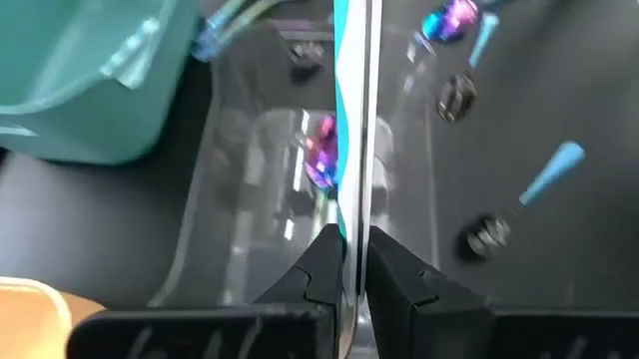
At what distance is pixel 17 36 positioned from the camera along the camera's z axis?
13.23 inches

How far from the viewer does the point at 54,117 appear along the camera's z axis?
0.222m

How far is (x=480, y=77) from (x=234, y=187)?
0.970 ft

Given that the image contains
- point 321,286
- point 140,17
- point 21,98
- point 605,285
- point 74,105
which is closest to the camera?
point 321,286

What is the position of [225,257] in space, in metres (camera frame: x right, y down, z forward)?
(-0.086, 0.067, 0.286)

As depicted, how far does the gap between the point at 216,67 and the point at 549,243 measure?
0.386 m

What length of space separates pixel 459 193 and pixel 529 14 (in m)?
0.268

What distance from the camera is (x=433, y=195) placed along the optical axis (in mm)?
308

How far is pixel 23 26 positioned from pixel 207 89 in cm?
20.0

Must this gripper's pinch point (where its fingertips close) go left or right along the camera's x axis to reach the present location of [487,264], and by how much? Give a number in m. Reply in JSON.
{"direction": "right", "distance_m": 0.135}

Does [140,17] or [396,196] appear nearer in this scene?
[396,196]

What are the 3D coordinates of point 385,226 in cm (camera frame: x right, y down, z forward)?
(5.8, 4.0, 29.5)

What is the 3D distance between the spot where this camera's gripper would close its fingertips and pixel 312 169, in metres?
0.197

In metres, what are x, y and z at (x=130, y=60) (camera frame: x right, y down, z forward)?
(-0.220, -0.140, 0.367)

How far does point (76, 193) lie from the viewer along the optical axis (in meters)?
0.311

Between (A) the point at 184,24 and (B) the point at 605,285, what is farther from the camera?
(A) the point at 184,24

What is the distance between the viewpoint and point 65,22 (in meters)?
0.381

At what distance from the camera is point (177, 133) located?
0.337 metres

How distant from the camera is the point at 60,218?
30.1 cm

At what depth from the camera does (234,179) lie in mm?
315

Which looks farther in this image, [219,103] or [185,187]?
[219,103]

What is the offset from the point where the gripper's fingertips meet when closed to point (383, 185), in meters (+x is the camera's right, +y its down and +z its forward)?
(0.049, -0.016, 0.202)

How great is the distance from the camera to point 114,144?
0.285 meters

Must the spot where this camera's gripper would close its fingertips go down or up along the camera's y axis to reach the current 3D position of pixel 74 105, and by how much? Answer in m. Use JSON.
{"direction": "up", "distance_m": 0.073}

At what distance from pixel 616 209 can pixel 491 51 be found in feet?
0.689

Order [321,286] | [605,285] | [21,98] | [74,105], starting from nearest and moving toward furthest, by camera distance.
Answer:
1. [321,286]
2. [74,105]
3. [605,285]
4. [21,98]

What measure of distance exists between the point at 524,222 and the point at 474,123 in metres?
0.112
